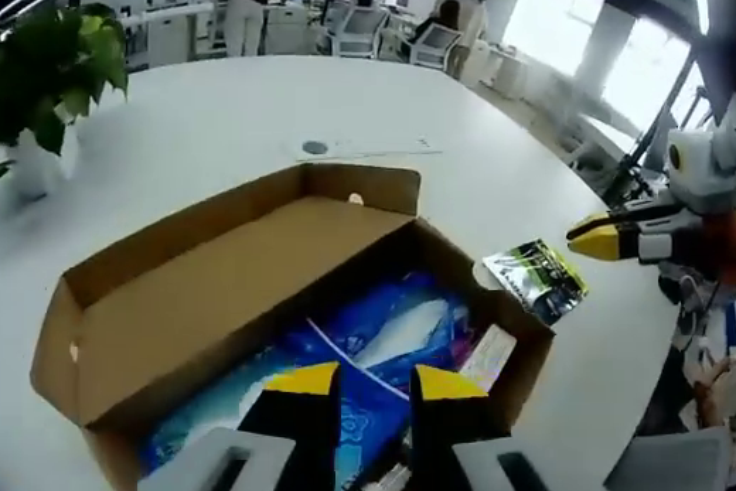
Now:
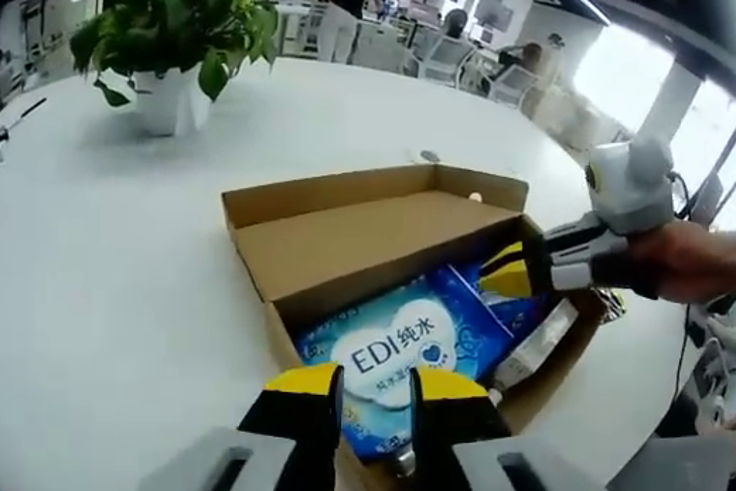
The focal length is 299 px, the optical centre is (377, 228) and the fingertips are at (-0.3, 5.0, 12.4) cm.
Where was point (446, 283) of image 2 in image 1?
[304, 348]
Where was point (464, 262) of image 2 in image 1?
[334, 306]
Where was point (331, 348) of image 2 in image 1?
[184, 445]
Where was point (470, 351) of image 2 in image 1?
[352, 433]
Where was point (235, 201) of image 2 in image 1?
[78, 278]
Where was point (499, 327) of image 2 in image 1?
[389, 392]
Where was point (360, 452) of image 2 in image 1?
out of view
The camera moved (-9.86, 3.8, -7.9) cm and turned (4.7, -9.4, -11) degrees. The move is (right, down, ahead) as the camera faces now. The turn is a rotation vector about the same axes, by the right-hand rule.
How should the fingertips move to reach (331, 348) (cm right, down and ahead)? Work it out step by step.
In image 1: (184, 445)
Lens distortion: too large to triangulate
Estimated depth ~ 21.2 cm
Right of the camera ~ -3.4 cm
Down from the camera ~ 9.1 cm
Offset = (right, down, depth) - fingertips = (-3.4, 9.1, 21.2) - (-0.3, 5.0, 12.4) = (-3.1, 4.1, 8.8) cm
Between the fingers? no
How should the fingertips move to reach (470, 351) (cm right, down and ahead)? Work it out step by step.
In image 1: (352, 433)
Lens distortion: too large to triangulate
Estimated depth ~ 23.1 cm
Right of the camera ~ 8.0 cm
Down from the camera ~ 10.5 cm
Offset = (right, down, depth) - fingertips = (8.0, 10.5, 23.1) - (-0.3, 5.0, 12.4) = (8.3, 5.5, 10.7) cm
Between the fingers? no
